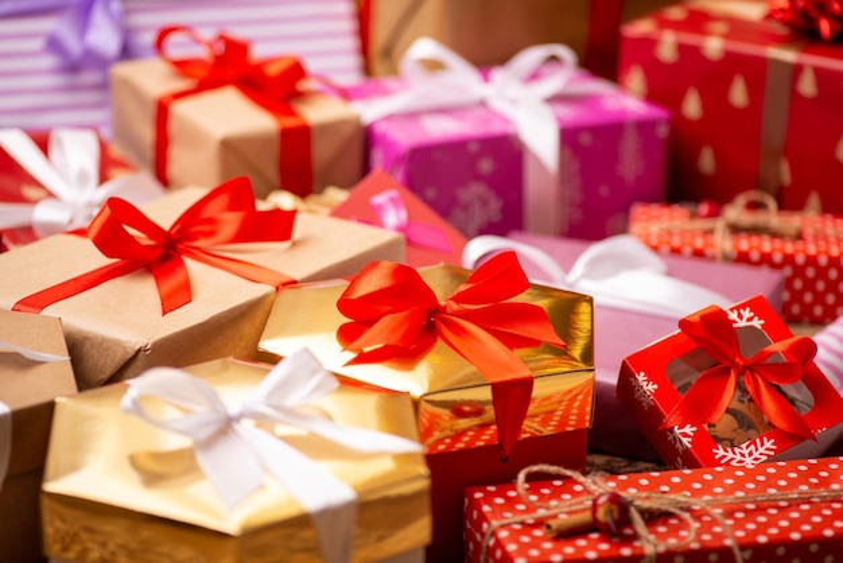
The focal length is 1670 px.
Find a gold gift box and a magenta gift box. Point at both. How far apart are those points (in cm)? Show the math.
Gold gift box: at (450, 368), depth ~ 76.1 cm
Magenta gift box: at (500, 163), depth ~ 103.3 cm
Offset across the image ~ 11.8 cm
Depth offset = 103.3 - 76.1 = 27.2 cm
Distance = sqrt(offset across the image**2 + depth offset**2) = sqrt(11.8**2 + 27.2**2) = 29.6 cm
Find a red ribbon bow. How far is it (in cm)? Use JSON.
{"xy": [177, 245], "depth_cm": 84.8}
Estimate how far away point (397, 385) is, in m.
0.753
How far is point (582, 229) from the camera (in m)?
1.077
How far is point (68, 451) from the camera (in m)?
0.706
